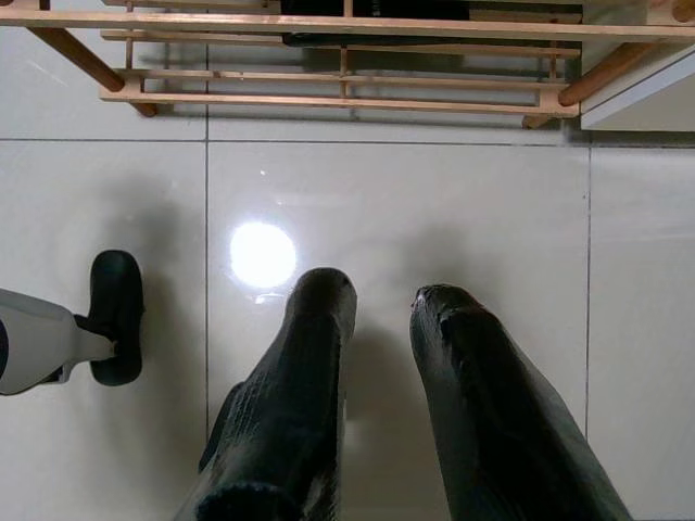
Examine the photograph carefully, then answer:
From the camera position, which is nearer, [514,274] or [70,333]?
[70,333]

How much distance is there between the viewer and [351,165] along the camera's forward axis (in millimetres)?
669

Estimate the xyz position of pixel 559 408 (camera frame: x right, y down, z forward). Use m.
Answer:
(0.031, 0.022, 0.064)

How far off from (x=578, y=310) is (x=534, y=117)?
0.307 meters

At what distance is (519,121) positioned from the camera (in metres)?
0.680

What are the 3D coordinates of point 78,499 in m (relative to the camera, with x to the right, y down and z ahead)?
(-0.400, 0.363, 0.653)

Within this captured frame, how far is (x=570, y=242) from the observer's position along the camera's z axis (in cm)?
68.8

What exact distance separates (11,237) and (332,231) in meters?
0.481

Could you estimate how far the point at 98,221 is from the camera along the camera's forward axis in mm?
659

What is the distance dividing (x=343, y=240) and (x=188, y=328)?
269 millimetres

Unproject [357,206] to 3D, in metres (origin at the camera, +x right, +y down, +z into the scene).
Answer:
(0.015, -0.074, 0.670)

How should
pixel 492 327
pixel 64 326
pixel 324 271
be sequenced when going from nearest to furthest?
pixel 492 327 < pixel 324 271 < pixel 64 326

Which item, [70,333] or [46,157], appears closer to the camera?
[70,333]

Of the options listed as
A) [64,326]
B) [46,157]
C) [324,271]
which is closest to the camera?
[324,271]

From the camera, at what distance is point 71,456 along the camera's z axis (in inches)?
25.67

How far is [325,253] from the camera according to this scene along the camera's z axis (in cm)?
66.8

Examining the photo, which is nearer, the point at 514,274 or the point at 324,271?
the point at 324,271

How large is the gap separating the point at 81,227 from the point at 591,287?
0.789m

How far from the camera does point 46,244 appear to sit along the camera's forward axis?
0.658m

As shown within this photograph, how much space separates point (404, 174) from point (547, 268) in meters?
0.269

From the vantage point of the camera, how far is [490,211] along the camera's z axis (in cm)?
68.1

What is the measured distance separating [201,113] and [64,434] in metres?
0.521

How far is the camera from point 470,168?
678 mm
